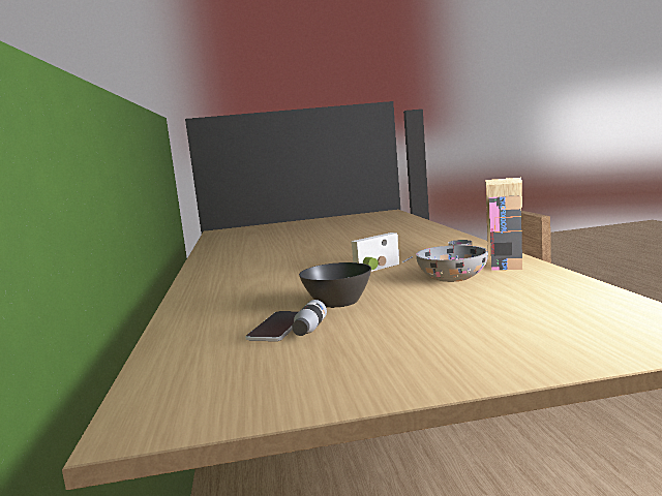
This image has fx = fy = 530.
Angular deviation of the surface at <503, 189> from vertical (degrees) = 24 deg
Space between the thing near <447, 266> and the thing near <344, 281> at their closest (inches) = 5.5 inches
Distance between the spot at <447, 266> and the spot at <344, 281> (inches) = 10.3 inches
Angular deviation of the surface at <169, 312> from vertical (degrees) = 90 deg
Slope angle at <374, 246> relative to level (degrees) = 90 deg
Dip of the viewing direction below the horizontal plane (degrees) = 11 deg
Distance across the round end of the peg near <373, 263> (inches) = 1.2 inches
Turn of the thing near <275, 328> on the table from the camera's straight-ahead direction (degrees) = 19 deg
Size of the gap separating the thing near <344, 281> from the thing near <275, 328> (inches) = 1.8 inches
